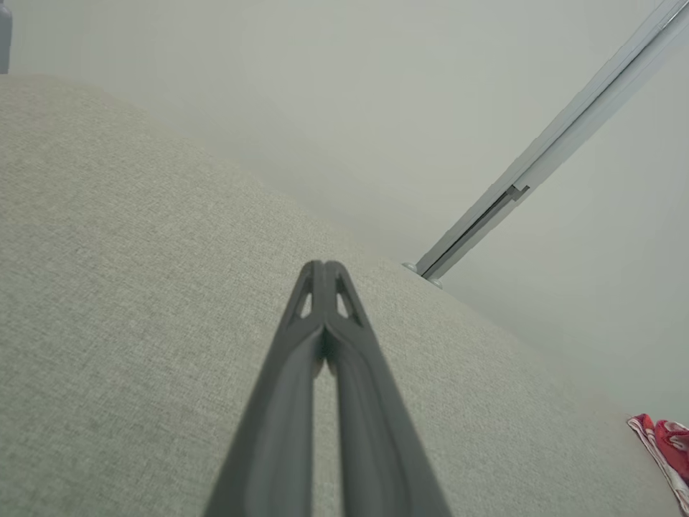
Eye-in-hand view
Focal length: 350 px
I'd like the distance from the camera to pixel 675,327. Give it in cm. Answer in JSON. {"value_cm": 79.0}
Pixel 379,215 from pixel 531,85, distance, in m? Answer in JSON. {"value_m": 0.351}
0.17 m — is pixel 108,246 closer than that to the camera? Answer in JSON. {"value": false}
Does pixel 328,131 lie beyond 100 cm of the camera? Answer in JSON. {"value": false}
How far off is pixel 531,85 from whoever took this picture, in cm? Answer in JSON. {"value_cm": 58.6}
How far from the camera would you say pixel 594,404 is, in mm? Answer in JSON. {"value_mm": 482}
